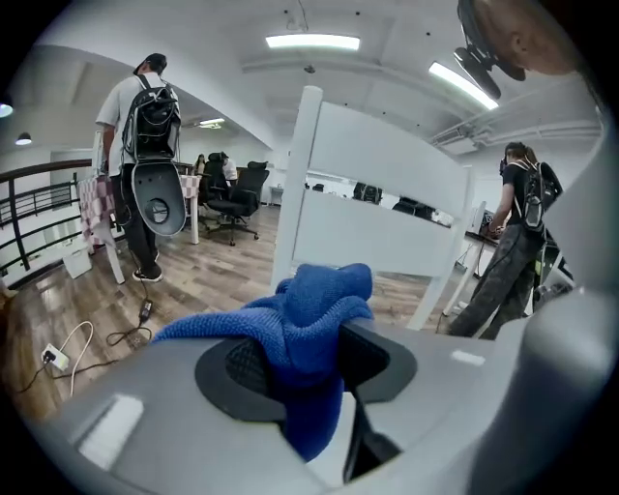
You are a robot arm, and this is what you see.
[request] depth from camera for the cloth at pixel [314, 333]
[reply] around 7.3 cm
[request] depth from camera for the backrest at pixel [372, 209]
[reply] around 19.4 cm
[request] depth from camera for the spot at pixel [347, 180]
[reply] around 18.7 cm
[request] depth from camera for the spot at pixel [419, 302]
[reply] around 117.6 cm
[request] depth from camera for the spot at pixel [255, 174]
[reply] around 196.2 cm
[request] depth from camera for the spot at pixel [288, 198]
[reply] around 17.8 cm
